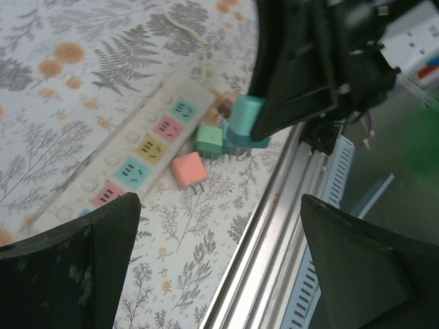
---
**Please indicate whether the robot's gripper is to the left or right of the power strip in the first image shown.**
right

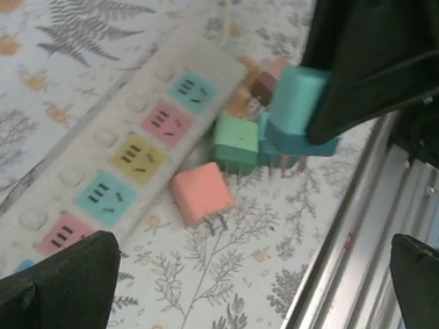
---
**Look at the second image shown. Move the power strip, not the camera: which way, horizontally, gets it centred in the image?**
right

